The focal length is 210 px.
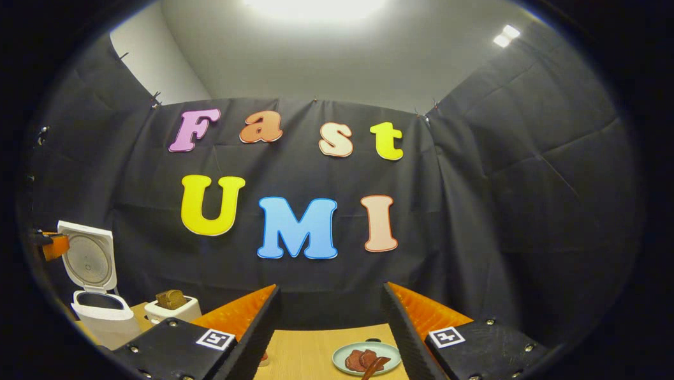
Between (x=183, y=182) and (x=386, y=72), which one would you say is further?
(x=386, y=72)

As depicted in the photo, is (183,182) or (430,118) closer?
(183,182)

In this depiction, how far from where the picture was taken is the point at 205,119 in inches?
36.17

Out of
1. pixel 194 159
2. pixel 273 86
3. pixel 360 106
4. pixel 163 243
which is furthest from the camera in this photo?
pixel 273 86

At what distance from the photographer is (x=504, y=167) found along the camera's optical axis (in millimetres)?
663

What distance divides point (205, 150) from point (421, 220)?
117.8 centimetres

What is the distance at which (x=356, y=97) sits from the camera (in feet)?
7.788

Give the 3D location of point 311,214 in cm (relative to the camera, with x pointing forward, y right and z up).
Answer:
(90.3, -11.3, -12.5)

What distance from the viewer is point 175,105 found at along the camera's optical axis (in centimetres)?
87.4

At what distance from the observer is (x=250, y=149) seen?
0.948m

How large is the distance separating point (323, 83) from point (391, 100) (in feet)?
2.938

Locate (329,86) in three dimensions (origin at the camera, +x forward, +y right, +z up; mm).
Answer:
(2219, -83, 1437)

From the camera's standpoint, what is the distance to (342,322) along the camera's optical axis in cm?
73.9

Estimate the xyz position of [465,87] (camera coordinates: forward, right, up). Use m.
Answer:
(0.910, 0.778, 0.712)

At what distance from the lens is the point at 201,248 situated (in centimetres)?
74.1

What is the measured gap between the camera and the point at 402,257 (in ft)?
2.925

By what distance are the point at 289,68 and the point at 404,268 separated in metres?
2.421

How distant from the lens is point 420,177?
1073 mm

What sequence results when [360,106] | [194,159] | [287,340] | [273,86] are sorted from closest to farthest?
[287,340]
[194,159]
[360,106]
[273,86]

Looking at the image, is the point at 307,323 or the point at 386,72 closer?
the point at 307,323

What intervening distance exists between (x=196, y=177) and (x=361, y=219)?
830 mm

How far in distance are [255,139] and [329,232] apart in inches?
25.37

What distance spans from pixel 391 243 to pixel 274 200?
1.917ft
